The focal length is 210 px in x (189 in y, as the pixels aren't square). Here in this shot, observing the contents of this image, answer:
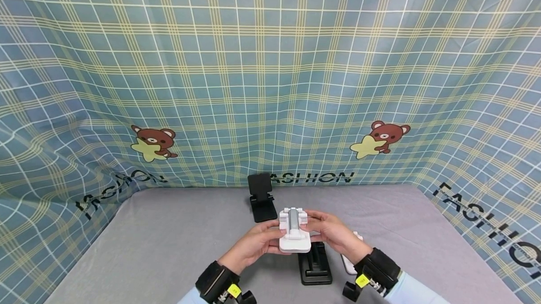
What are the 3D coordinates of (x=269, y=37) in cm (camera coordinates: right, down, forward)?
(-0.2, -24.7, 40.8)

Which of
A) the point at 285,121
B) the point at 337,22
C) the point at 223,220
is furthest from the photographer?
the point at 223,220

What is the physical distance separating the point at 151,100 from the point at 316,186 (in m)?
0.581

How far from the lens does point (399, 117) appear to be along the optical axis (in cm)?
54.4

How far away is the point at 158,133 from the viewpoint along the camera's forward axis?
0.534m

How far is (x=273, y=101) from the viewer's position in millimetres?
507

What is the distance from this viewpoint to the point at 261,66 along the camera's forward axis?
0.442 metres

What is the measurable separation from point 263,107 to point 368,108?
0.264 meters

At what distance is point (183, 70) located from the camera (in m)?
0.436

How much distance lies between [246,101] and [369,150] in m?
0.396

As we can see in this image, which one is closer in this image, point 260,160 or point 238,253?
point 238,253

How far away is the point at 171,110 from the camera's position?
19.28 inches

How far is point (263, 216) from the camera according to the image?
0.653m

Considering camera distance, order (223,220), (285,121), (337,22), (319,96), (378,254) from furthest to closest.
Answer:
(223,220) → (285,121) → (319,96) → (337,22) → (378,254)

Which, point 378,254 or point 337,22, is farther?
point 337,22

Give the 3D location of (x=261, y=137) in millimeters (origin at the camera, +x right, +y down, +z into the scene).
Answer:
(-25, -45, 597)

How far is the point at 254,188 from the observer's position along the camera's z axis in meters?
0.629

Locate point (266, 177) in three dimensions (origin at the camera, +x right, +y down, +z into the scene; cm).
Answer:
(-1.1, 8.6, 62.7)

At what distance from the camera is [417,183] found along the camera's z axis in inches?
29.14

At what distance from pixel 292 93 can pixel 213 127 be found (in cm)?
21.9

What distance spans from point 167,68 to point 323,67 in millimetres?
333

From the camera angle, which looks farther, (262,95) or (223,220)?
(223,220)

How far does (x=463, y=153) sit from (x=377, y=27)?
48.8 cm
